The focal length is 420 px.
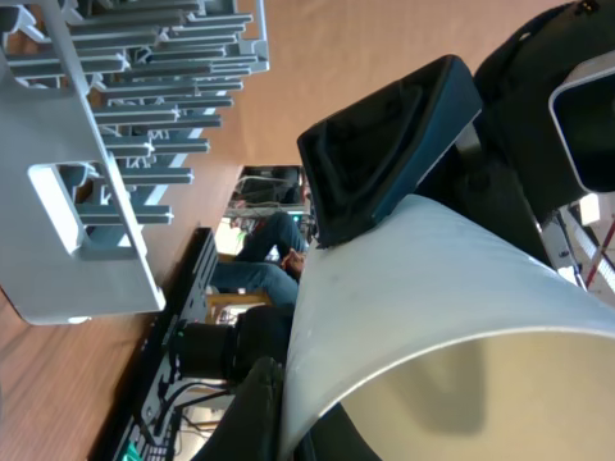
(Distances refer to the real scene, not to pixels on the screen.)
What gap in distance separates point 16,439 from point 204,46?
14.40 inches

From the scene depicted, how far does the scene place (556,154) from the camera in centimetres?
15.9

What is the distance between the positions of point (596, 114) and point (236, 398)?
0.481ft

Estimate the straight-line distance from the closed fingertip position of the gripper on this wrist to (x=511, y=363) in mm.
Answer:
60

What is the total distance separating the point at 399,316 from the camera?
0.067 m

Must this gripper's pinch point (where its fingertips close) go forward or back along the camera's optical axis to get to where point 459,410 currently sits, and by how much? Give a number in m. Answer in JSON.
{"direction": "forward", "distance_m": 0.024}

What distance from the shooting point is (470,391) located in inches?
4.65

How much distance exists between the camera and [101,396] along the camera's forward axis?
36.1 centimetres

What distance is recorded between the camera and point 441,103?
119mm

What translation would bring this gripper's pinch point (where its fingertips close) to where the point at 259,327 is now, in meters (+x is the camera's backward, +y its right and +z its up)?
(-0.337, -0.043, -0.067)

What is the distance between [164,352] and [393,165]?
1.311 ft

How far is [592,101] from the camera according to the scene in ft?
0.467

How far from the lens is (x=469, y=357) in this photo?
119 mm

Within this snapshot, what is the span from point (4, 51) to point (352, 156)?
0.157m

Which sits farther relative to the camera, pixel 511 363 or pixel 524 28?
pixel 524 28

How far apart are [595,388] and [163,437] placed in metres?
0.449

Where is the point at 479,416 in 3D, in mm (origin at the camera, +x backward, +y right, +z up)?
(-115, 46, -50)

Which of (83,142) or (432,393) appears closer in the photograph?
(432,393)

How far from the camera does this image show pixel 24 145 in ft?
0.620

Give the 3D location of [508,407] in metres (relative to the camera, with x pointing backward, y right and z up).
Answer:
(-0.109, 0.051, -0.045)

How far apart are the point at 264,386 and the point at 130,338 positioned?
38.6 cm

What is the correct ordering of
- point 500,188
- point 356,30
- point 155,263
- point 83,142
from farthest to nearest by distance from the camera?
1. point 356,30
2. point 155,263
3. point 83,142
4. point 500,188

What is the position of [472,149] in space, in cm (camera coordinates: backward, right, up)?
(-15.7, 6.0, 3.0)

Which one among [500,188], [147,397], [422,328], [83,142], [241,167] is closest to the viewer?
[422,328]

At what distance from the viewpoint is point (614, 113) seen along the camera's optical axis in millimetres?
140

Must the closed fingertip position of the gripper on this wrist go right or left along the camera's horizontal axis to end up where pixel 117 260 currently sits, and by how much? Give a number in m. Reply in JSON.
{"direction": "left", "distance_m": 0.103}

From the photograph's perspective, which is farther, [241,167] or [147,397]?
[241,167]
